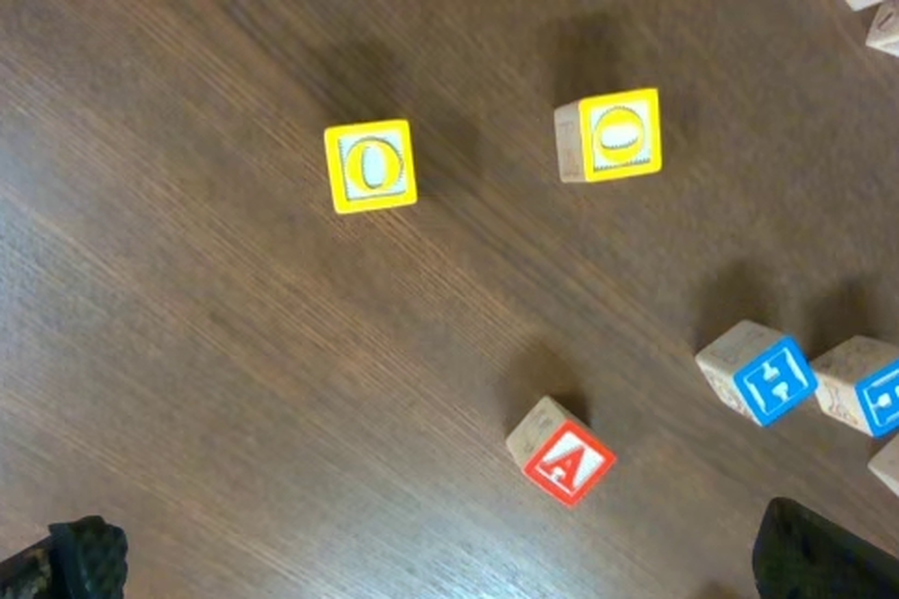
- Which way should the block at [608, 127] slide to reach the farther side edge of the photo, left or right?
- Left
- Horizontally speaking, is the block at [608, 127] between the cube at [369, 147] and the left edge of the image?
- No
